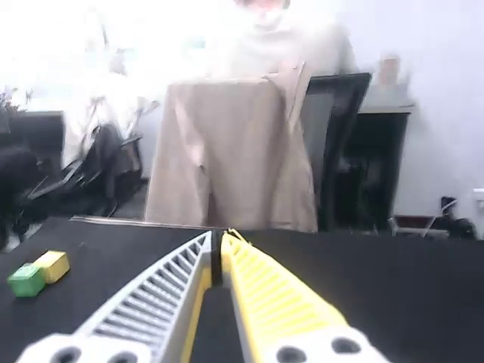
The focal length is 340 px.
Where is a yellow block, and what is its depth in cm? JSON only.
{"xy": [51, 265], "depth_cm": 49.1}
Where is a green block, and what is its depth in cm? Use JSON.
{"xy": [26, 280], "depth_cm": 46.3}
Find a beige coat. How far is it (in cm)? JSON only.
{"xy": [226, 151], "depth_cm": 73.4}
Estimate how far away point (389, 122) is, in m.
1.21
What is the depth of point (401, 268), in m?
0.48
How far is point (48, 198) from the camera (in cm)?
125.2
